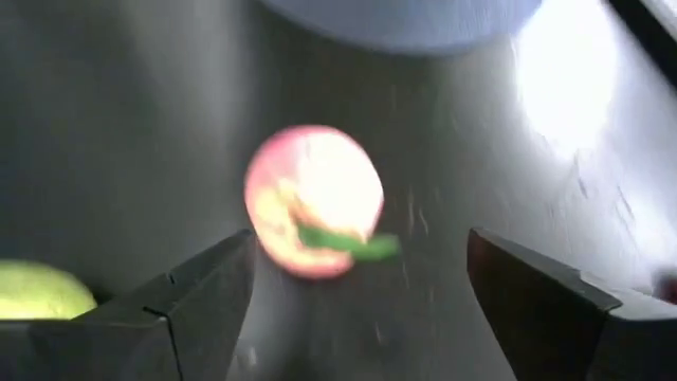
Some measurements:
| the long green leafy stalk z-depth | 165 mm |
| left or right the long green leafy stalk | left |
